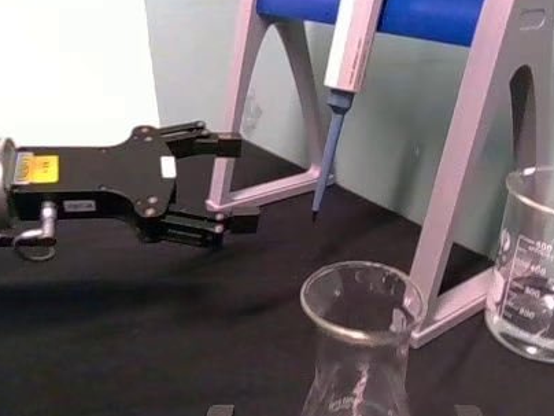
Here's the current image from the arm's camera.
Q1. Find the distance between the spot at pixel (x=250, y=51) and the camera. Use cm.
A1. Somewhere near 54.6 centimetres.

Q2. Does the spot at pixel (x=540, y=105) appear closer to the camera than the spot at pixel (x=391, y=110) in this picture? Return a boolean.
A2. True

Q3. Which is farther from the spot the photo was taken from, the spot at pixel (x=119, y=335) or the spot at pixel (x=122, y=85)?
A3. The spot at pixel (x=122, y=85) is farther.

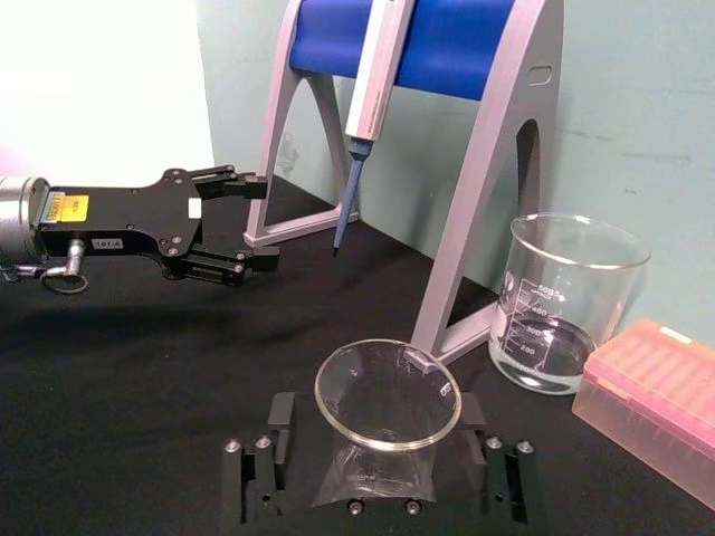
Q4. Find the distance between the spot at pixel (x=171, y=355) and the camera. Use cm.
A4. Somewhere near 36.1 centimetres.

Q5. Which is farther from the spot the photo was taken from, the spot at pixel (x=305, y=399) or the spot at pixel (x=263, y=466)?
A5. The spot at pixel (x=305, y=399) is farther.

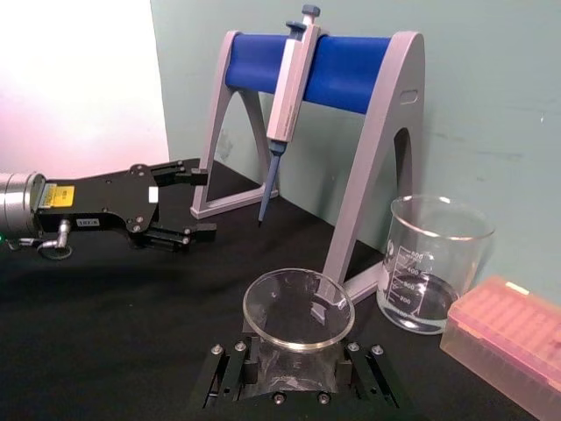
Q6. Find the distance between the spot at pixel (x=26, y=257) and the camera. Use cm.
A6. Somewhere near 44.2 centimetres.

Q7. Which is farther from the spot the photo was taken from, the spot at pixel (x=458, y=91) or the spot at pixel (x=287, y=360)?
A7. The spot at pixel (x=458, y=91) is farther.

